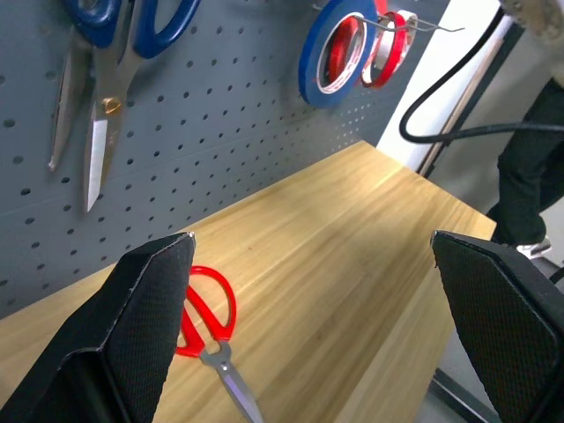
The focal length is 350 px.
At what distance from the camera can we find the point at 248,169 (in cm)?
43.2

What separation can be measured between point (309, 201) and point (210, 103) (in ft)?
0.69

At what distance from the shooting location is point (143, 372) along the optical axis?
69 millimetres

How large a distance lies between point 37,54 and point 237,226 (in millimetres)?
255

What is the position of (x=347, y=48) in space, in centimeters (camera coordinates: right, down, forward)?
(7.2, -17.5, 36.5)

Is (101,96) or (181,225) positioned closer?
(101,96)

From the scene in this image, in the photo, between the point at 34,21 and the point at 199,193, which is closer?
the point at 34,21

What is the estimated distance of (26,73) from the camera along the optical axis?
0.18 metres

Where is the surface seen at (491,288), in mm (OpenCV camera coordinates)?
(46, 16, 74)

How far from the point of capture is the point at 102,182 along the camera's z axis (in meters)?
0.25

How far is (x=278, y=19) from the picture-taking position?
1.030 feet

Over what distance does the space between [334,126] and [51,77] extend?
0.42 metres

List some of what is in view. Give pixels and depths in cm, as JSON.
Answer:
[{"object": "blue roll", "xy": [306, 57], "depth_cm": 31.7}]

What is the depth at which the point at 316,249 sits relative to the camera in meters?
0.41

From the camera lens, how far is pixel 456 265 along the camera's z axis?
90 mm

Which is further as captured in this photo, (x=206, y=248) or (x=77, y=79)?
(x=206, y=248)

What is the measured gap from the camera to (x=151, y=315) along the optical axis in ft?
0.24

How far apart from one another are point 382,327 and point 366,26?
307mm
